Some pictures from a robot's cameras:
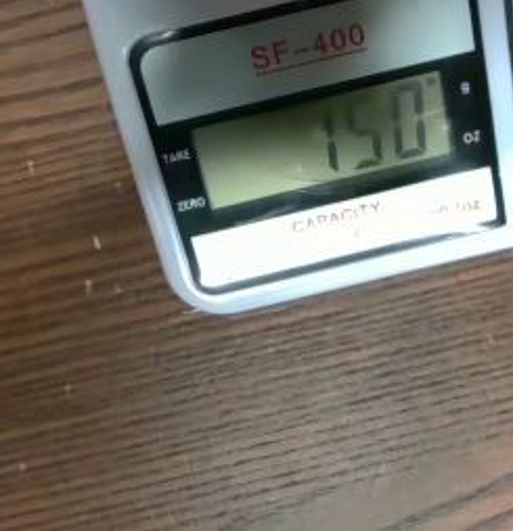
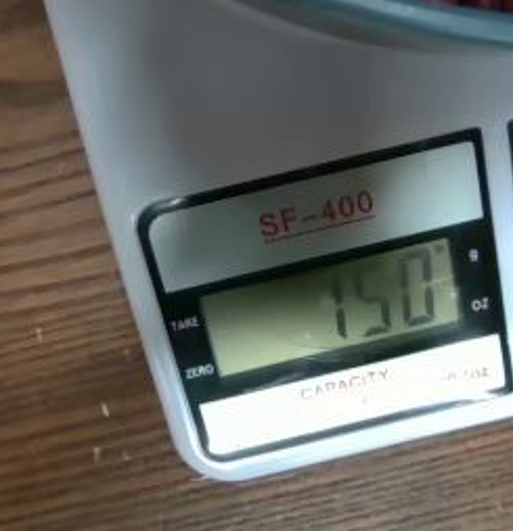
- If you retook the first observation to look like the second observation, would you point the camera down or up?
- Up.
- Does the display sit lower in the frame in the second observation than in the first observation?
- Yes.
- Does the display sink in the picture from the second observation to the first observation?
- No.
